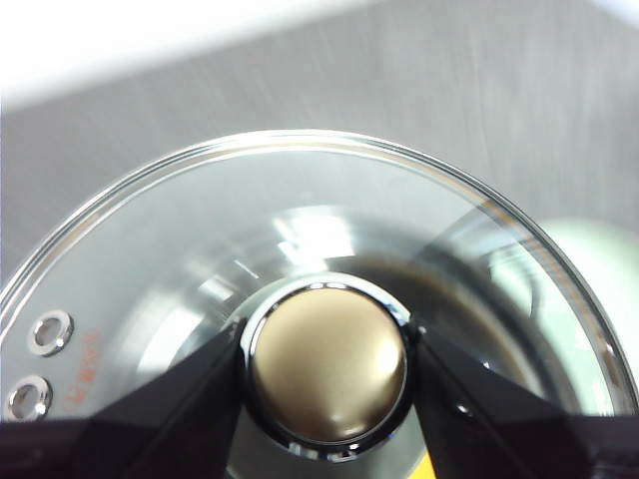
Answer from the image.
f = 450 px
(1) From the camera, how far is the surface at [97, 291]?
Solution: Depth: 17.4cm.
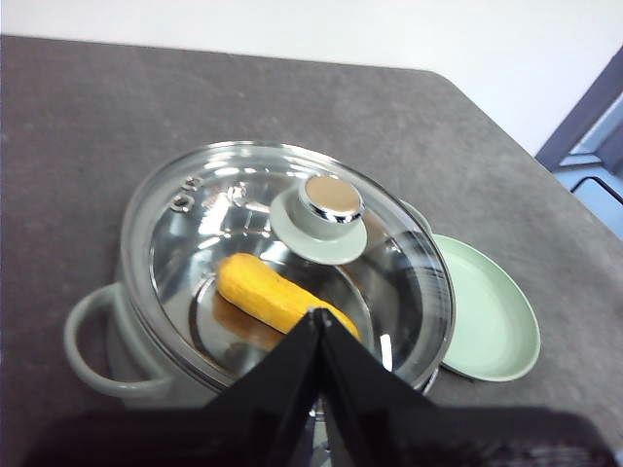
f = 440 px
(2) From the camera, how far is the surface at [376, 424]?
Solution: Depth: 6.1cm.
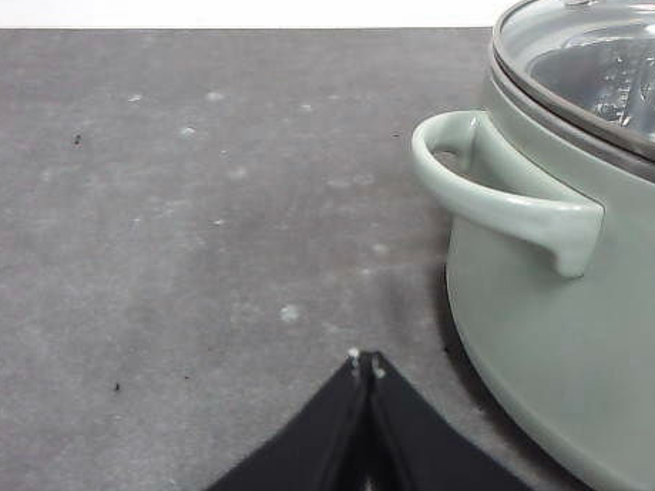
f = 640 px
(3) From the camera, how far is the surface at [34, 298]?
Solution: Depth: 33.9cm.
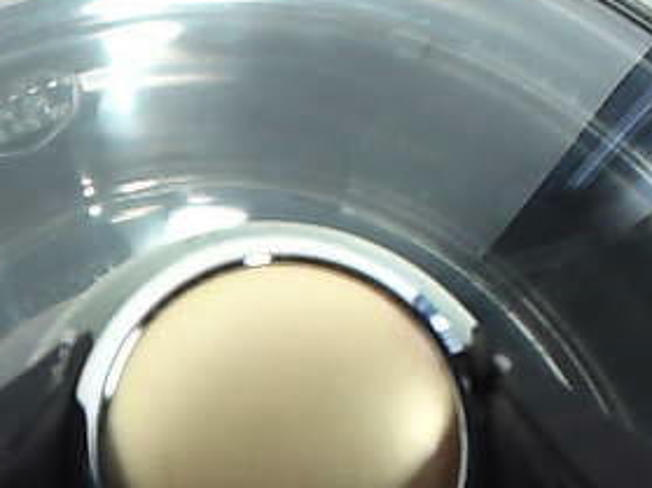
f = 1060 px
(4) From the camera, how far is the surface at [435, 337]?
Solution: Depth: 11.9cm.
